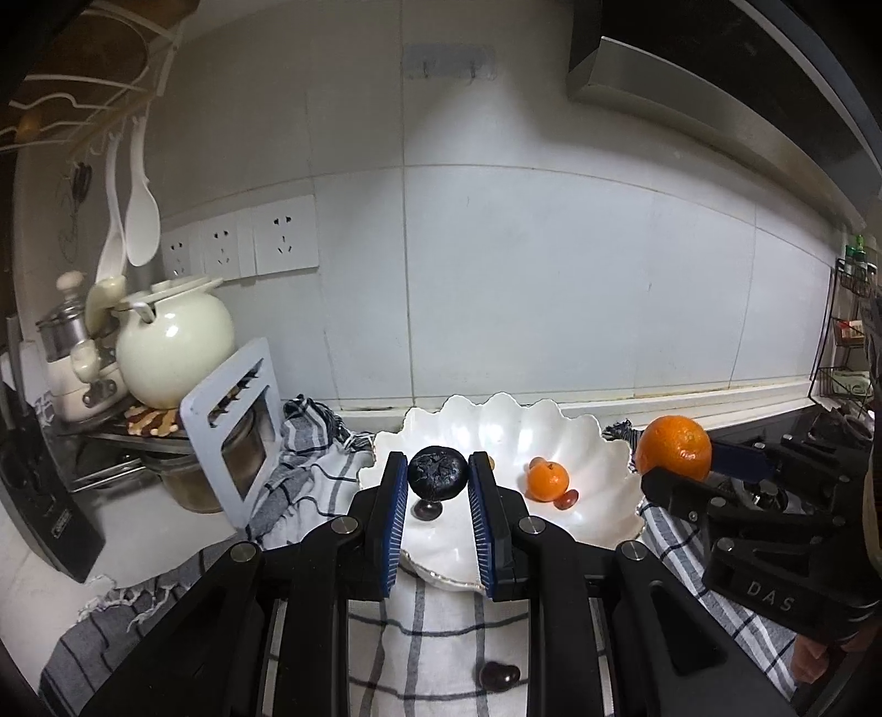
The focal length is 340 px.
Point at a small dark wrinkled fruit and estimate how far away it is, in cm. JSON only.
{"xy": [437, 479], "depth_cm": 11.5}
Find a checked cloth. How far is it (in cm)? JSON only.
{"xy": [441, 635], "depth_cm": 21.6}
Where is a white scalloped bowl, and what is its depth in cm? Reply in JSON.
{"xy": [601, 442], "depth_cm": 35.9}
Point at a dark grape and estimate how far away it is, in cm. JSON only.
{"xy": [428, 511], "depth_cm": 32.1}
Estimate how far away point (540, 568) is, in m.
0.061
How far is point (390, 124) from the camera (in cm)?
31.3
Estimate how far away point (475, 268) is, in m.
0.392
